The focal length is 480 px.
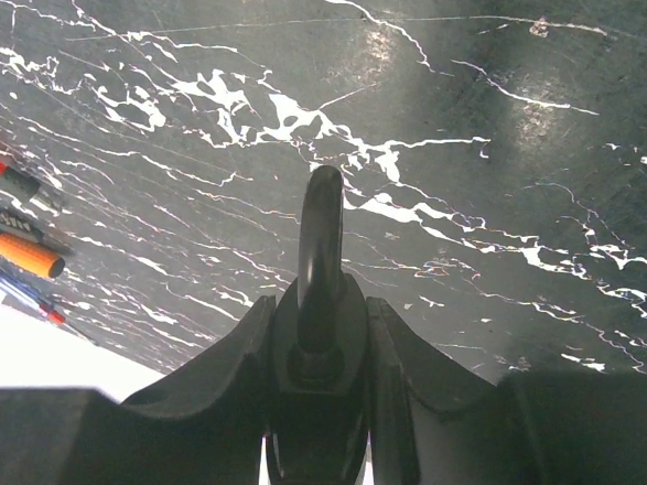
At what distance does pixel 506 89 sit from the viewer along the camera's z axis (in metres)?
0.171

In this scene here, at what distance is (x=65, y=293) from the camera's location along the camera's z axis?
0.580 metres

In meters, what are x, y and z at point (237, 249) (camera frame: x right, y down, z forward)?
(-0.060, 0.005, 0.337)

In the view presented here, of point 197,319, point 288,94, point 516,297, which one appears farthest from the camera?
point 197,319

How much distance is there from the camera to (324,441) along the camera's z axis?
118 mm

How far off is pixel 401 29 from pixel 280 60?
5.4cm

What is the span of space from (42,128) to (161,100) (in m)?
0.114

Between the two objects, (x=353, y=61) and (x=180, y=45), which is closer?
(x=353, y=61)

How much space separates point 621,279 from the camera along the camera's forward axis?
22.4 cm

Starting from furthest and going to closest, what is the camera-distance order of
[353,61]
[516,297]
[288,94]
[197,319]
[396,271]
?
[197,319], [396,271], [516,297], [288,94], [353,61]

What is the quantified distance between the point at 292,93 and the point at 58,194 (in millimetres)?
253

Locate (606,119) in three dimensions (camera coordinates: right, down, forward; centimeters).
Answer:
(9.9, -4.3, 16.5)

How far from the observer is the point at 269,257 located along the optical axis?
328mm

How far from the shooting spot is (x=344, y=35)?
0.178 m

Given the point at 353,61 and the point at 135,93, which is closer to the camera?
the point at 353,61

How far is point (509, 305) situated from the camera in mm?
273

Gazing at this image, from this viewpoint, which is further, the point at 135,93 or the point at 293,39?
the point at 135,93

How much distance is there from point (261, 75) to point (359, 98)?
4.5 cm

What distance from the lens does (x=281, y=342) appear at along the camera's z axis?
4.78 inches

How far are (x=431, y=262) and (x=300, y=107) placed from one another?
0.115 meters

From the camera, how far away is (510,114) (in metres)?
0.177

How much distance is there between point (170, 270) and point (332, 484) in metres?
0.317

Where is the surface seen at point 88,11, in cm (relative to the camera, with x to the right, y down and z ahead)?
(-10.4, -10.3, 21.3)
